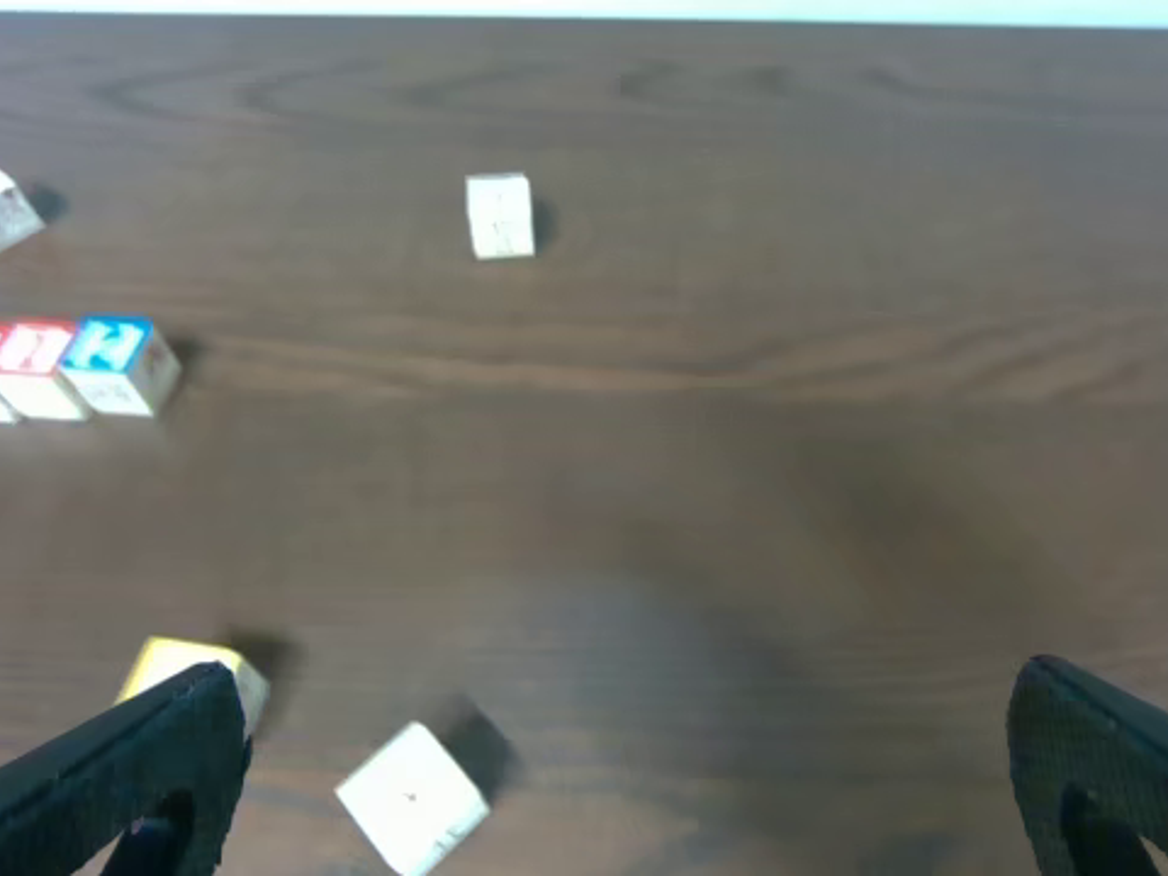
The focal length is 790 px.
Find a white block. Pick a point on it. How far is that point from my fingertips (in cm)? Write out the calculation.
Where the fingertips would meet: pixel (611, 724), depth ≈ 9.5 cm
White block: pixel (500, 191), depth ≈ 39.6 cm
Ahead = object depth − fingertip depth = 39.6 − 9.5 = 30.1 cm
Right of the fingertips ≈ -5.7 cm
Down from the fingertips ≈ -15.7 cm
Total distance = √(ahead² + right² + down²) = √(30.1² + (-5.7)² + (-15.7)²) = 34.4 cm
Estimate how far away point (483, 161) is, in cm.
46.0
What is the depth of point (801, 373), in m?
0.369
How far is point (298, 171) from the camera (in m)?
0.452
